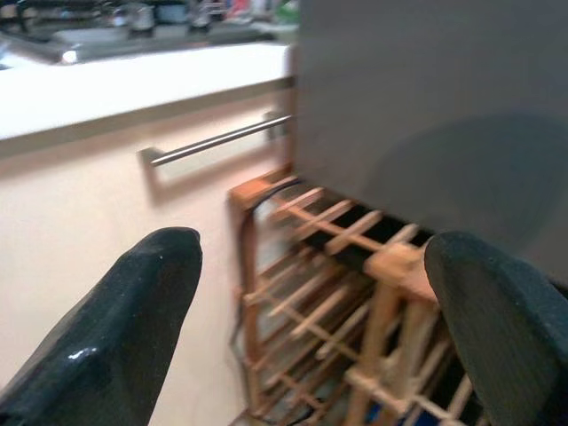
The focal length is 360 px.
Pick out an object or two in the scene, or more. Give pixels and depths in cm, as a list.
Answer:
- metal drawer handle (217,143): 40.6 cm

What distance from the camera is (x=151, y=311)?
2.69 inches

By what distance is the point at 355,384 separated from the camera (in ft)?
1.45

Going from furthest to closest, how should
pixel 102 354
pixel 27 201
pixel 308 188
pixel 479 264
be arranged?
pixel 308 188, pixel 27 201, pixel 479 264, pixel 102 354

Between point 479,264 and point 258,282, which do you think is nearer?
point 479,264

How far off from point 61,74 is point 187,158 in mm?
144

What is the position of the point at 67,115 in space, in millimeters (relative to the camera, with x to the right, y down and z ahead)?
(-172, -78, 283)

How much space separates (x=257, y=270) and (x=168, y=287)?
49.3 centimetres

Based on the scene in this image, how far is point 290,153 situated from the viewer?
20.12 inches

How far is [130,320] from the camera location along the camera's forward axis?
0.06 meters

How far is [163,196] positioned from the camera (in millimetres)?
396

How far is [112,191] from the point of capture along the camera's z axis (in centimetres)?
34.9

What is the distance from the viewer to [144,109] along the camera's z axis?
34.2 cm

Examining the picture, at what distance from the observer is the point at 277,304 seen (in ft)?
1.94

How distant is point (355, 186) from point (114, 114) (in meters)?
0.28

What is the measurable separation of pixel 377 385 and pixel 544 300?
1.378ft

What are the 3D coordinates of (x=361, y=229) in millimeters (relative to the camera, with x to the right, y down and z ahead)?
(89, 18, 421)

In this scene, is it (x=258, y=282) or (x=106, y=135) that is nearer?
(x=106, y=135)
